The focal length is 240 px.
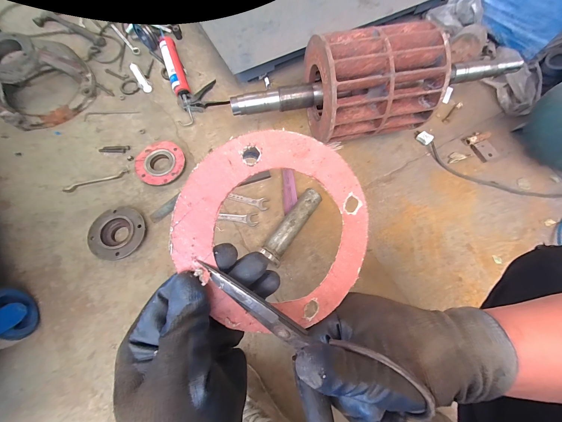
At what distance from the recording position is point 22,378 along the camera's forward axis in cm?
58.3

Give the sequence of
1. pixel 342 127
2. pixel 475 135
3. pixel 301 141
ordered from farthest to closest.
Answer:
1. pixel 475 135
2. pixel 342 127
3. pixel 301 141

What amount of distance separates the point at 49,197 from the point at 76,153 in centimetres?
16.9

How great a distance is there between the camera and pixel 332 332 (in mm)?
188

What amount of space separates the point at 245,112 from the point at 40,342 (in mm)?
816

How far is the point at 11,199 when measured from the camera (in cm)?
76.4

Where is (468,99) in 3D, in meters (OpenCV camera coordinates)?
(0.708, -0.421, 0.904)

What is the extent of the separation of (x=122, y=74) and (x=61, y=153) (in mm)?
381

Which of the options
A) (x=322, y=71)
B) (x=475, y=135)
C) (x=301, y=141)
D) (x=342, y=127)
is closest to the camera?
(x=301, y=141)

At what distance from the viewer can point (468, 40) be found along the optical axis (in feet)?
2.823

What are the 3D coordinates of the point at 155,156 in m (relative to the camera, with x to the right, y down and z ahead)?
(-0.416, -0.181, 0.791)

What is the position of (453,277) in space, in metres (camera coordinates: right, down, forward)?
(0.489, 0.188, 0.676)

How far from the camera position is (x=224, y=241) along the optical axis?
0.725 meters

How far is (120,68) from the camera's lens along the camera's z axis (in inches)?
37.38

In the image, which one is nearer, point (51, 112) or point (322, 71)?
point (322, 71)

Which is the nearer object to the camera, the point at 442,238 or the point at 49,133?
the point at 442,238

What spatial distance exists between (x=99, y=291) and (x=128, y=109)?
648mm

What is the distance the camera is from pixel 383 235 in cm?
74.1

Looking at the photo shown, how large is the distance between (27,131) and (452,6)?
1.671 m

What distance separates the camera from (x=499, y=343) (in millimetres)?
168

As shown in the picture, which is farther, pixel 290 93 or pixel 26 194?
pixel 26 194

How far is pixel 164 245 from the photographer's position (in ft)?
2.322

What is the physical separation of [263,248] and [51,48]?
98.1cm
